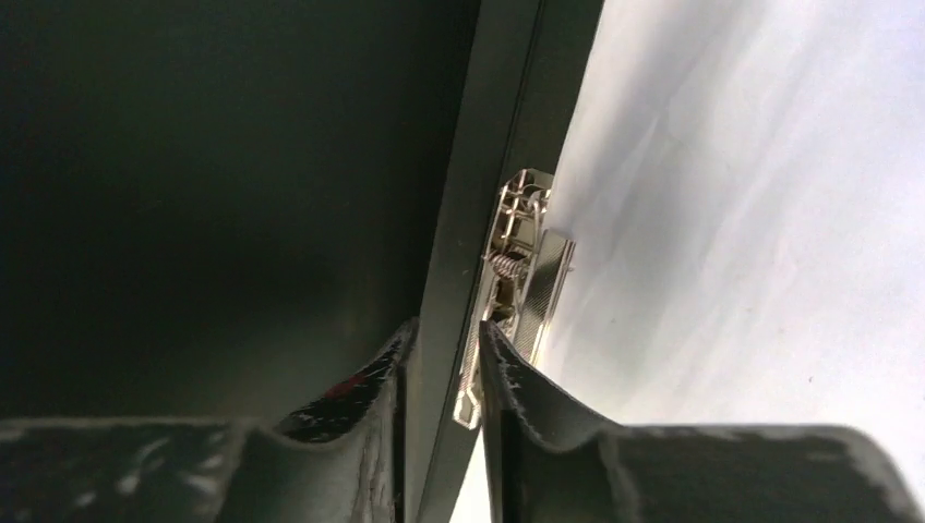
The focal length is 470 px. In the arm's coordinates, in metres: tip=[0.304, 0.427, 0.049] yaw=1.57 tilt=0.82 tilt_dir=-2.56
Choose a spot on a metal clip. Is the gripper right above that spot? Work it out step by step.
Metal clip: at (528, 253)
Spot straight below the gripper: (476, 314)
Gap right in the picture: about 0.017 m
Gap up in the picture: about 0.023 m
Picture right, in the arm's axes = (cos(yaw), sin(yaw)) = (cos(1.57), sin(1.57)) = (0.001, 1.000)
Picture up, in the arm's axes = (-sin(yaw), cos(yaw)) = (-1.000, 0.001)
Move = gap right * picture right + gap up * picture up = 0.017 * (0.001, 1.000) + 0.023 * (-1.000, 0.001) = (-0.023, 0.017) m
New position = tip + move = (0.304, 0.427) + (-0.023, 0.017) = (0.281, 0.444) m
Length of the move = sqrt((-0.023)^2 + 0.017^2) = 0.029 m
Lined up (within 0.02 m)? 0.029 >= 0.02, so no
